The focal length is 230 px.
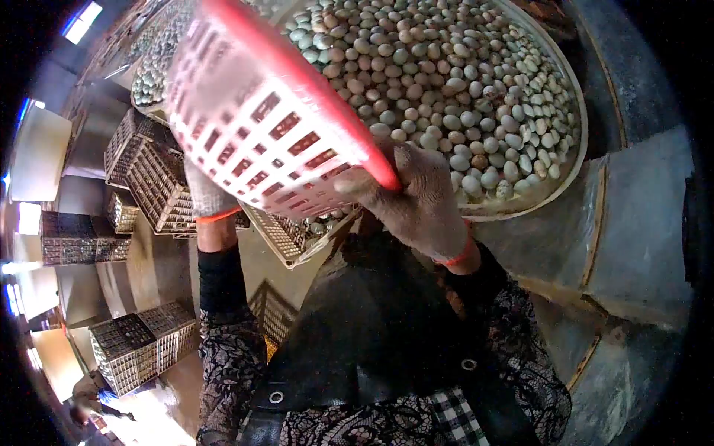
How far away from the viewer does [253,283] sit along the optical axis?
1.36m

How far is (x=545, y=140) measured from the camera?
17.06 inches

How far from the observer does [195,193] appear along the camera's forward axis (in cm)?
21.2

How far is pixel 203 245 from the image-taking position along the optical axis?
241 mm

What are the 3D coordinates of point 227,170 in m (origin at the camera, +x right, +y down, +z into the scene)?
(-0.094, -0.044, 0.149)

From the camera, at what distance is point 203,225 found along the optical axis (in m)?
0.23

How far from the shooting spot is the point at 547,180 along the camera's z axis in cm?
43.2

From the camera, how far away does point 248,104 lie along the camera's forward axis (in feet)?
0.36

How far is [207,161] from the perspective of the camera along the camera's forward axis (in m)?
0.14

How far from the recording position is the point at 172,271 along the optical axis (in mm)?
1345
